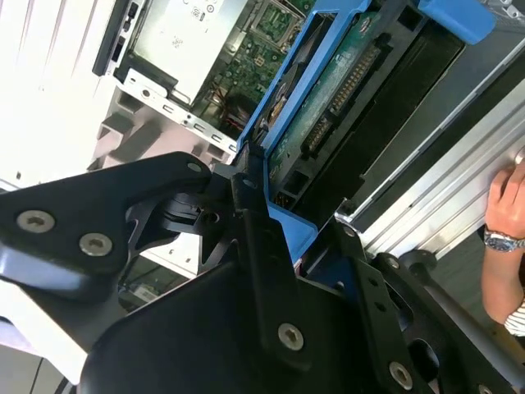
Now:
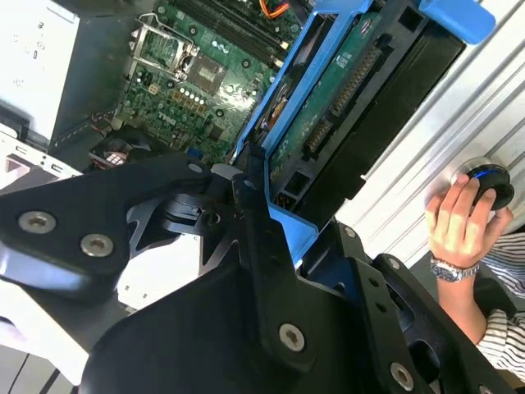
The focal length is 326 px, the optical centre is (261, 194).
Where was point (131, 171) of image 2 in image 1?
on the gripper
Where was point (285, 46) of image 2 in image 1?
hidden
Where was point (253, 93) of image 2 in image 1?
hidden
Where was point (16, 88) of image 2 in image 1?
[172, 47]
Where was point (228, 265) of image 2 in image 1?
on the gripper
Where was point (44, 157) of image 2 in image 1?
[187, 114]
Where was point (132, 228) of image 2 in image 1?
on the gripper
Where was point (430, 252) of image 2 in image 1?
[483, 226]
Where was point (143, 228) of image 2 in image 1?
on the gripper
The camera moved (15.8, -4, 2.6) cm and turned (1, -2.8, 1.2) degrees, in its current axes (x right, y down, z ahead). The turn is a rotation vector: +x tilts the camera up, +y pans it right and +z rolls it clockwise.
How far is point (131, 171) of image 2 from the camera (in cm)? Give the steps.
In image 1: it moves with the camera, so can't triangulate
Depth by eye: about 9.7 cm
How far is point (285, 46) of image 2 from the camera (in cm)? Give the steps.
In image 1: hidden, so can't triangulate
Depth by eye: about 37.6 cm
